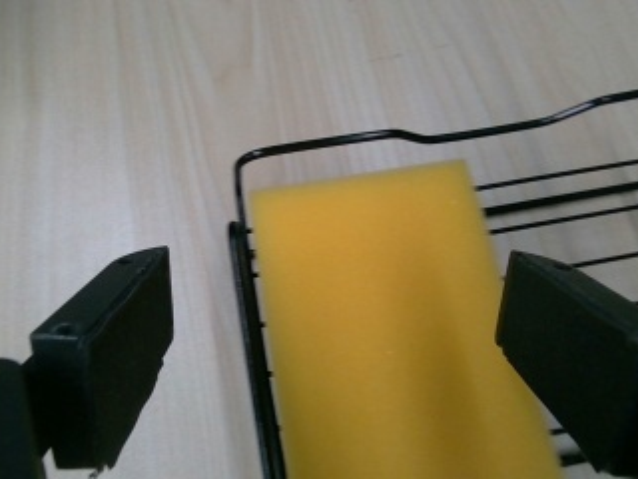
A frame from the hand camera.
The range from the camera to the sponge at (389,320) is 12.3 cm.
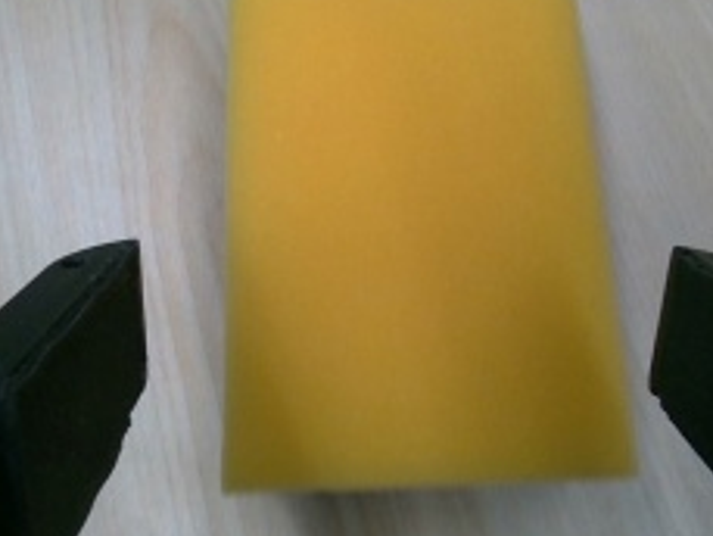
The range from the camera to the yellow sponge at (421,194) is 12.5 cm.
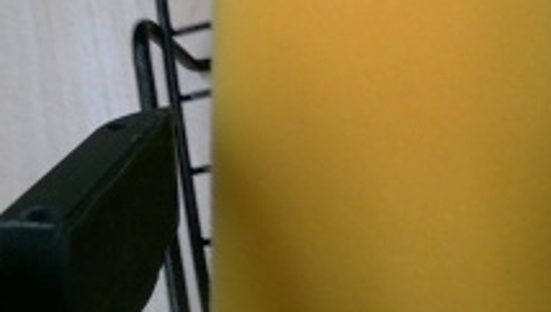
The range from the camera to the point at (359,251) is 10.2 cm.
